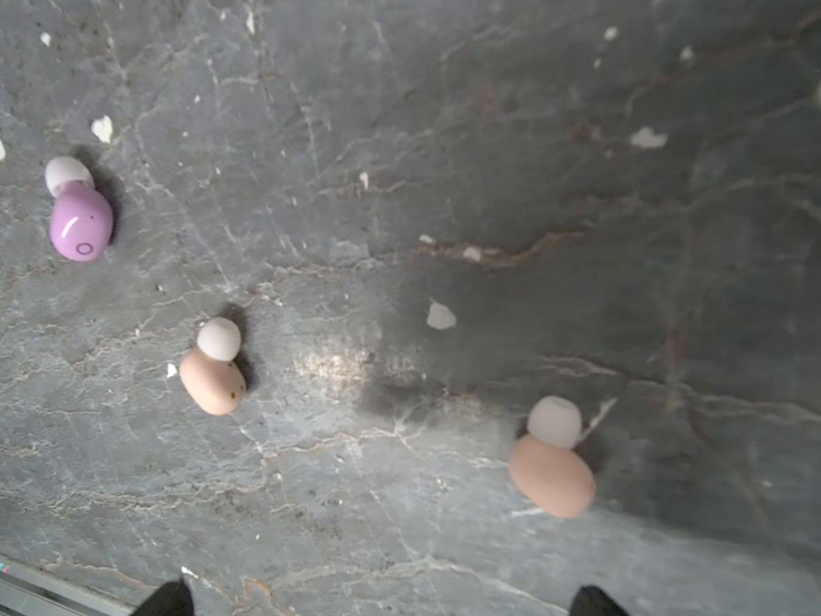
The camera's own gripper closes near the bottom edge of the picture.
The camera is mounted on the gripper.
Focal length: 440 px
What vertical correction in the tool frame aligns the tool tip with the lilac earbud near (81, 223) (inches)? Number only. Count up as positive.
2.5
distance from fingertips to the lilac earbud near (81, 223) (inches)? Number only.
5.1
